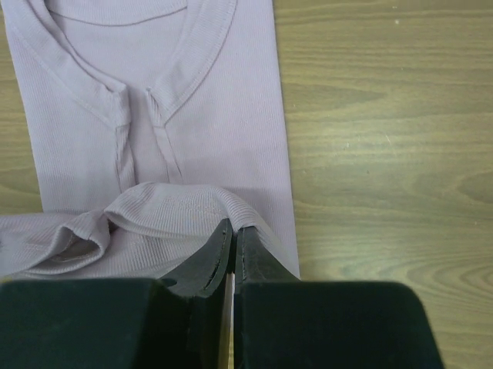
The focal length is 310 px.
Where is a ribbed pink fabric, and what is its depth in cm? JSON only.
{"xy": [142, 91], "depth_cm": 23.7}
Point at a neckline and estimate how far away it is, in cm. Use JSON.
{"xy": [103, 95], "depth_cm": 23.5}
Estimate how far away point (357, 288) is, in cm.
3.3
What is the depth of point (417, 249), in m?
0.231
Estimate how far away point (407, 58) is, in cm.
22.3
